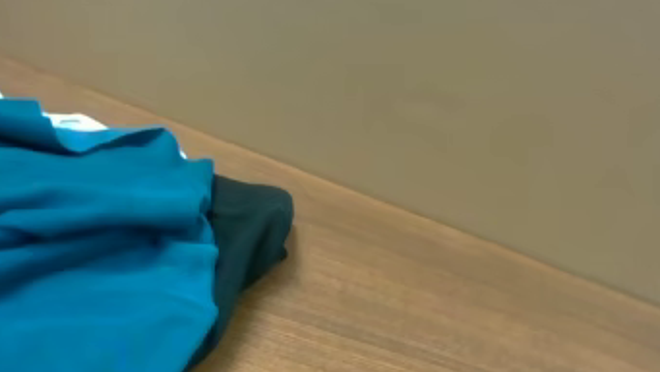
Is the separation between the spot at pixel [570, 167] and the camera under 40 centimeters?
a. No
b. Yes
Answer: a.
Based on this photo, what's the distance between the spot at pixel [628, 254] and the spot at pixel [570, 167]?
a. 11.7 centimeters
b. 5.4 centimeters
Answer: a.
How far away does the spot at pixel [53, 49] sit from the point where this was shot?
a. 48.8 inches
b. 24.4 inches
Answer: b.
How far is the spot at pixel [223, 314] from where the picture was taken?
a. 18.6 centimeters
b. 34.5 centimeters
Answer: b.
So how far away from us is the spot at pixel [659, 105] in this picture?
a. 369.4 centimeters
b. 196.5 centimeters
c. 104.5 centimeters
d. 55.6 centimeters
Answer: d.
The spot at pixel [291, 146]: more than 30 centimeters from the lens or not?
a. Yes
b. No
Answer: a.
